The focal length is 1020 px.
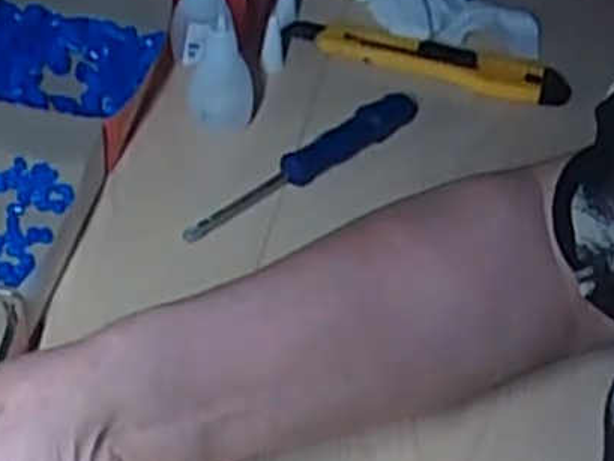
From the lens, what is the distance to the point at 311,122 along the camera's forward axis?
597 mm

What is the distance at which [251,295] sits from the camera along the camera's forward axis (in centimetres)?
35.7

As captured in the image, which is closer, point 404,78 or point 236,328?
point 236,328

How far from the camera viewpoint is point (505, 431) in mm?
448

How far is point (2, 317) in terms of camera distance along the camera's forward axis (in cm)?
43.5

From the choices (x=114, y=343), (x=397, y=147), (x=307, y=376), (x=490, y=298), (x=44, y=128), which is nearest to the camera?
(x=114, y=343)

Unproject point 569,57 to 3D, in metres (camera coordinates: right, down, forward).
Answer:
(0.185, -0.122, 0.720)

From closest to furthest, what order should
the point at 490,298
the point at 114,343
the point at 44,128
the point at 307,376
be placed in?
the point at 114,343
the point at 307,376
the point at 490,298
the point at 44,128

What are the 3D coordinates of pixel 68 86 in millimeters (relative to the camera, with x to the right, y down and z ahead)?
(-133, -80, 570)

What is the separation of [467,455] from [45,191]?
9.66 inches

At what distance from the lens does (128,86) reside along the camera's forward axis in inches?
22.29

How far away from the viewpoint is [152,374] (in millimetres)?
317

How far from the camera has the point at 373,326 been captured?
1.222 feet

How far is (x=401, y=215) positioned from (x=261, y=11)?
261 mm

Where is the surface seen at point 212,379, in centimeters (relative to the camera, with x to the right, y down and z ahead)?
(-3.1, 4.8, 33.2)

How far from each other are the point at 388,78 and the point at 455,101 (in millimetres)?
42

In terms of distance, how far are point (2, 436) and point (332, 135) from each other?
0.31 metres

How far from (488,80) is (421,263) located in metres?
0.25

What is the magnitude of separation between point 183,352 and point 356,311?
7.3cm

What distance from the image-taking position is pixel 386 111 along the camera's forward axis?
1.878 ft

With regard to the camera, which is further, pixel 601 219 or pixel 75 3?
pixel 75 3

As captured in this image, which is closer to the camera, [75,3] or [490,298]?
[490,298]

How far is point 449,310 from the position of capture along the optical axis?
0.39 metres
